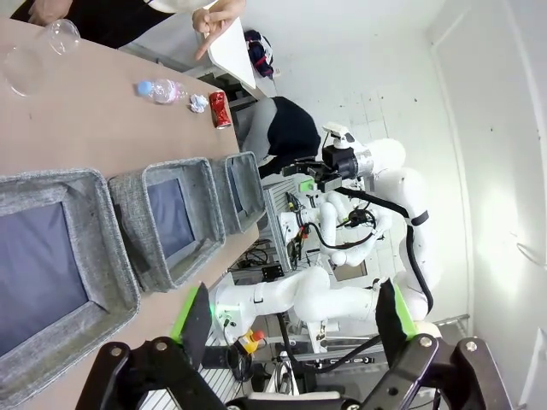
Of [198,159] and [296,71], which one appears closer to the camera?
[198,159]

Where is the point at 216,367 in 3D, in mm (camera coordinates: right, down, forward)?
(-195, 505, 889)

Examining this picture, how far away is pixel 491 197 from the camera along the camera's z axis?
248.6cm

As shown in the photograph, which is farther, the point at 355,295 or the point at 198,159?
the point at 355,295

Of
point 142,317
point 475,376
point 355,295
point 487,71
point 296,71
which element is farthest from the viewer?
point 296,71

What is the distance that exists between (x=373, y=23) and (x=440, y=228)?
245.3 cm

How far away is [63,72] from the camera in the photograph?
15.73 inches

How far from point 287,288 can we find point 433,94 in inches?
125.46

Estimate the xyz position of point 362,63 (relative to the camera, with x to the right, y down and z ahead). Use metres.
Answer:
(1.002, -1.723, 3.266)

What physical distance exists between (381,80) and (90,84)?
3.439 metres

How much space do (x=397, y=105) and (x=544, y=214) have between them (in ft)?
6.967

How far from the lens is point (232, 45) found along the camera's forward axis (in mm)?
1376

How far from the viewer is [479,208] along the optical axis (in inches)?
110.82

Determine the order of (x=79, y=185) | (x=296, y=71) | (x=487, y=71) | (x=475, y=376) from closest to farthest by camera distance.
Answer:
(x=475, y=376) < (x=79, y=185) < (x=487, y=71) < (x=296, y=71)

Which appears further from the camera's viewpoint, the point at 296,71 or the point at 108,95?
the point at 296,71

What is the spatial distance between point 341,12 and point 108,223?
2892 mm

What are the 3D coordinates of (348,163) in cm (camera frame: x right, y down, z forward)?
(16.9, -11.1, 72.3)

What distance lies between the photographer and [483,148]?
2.454 metres

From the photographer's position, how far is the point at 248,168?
1082mm

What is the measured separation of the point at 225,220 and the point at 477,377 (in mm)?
802

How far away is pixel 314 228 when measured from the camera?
258.1 cm

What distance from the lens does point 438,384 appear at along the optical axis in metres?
0.086

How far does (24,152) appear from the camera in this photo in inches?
12.76
